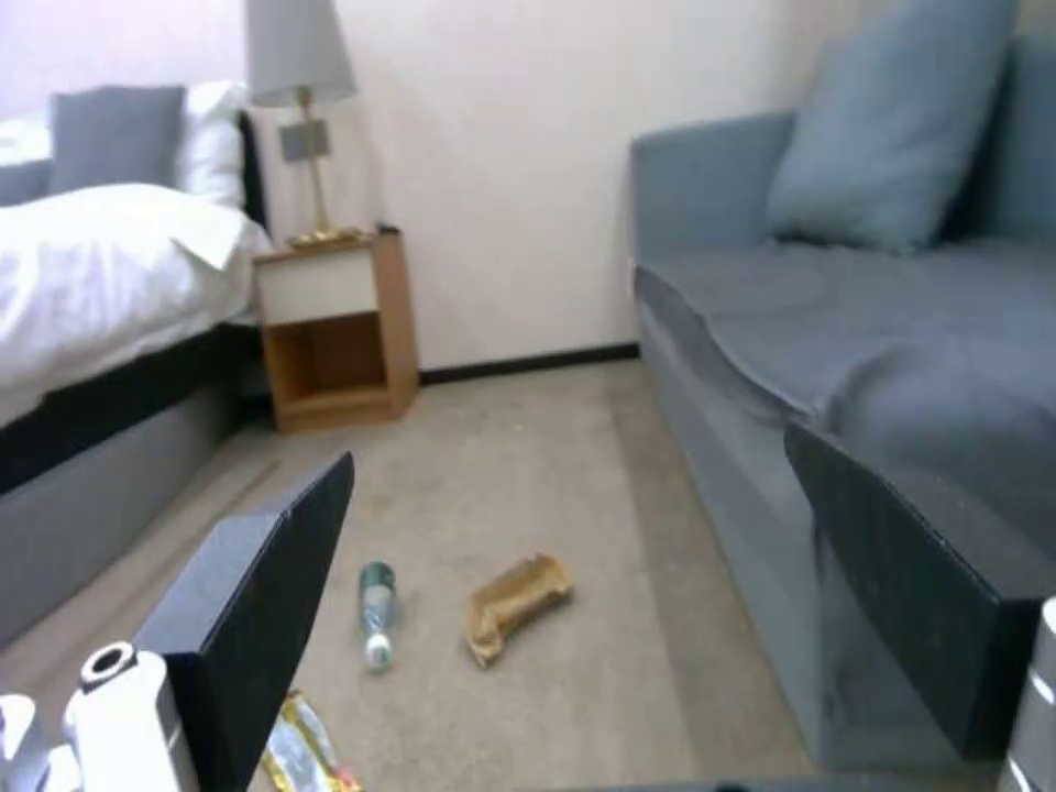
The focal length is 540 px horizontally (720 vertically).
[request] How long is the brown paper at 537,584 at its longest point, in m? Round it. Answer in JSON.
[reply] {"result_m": 0.17}
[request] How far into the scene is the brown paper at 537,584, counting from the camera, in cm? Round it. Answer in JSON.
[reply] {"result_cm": 81}
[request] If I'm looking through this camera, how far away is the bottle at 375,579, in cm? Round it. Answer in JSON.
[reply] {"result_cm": 83}
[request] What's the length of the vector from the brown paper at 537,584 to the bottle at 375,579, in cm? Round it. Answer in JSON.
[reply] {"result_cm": 25}
